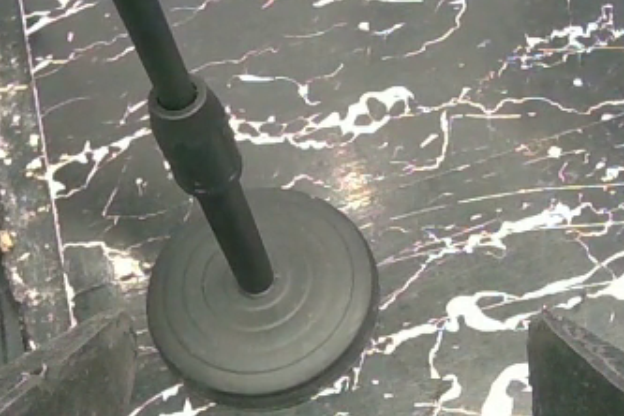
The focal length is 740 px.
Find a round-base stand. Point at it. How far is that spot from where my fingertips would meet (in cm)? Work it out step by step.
Where the fingertips would meet: pixel (327, 330), depth ≈ 14.9 cm
Round-base stand: pixel (265, 351), depth ≈ 32.6 cm
Forward = object depth - fingertip depth = 32.6 - 14.9 = 17.7 cm
Right of the fingertips ≈ -2.9 cm
Down from the fingertips ≈ 3.3 cm
Straight-line distance = √(forward² + right² + down²) = √(17.7² + (-2.9)² + 3.3²) = 18.2 cm
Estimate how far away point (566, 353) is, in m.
0.124
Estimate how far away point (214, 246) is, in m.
0.354
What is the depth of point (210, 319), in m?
0.336
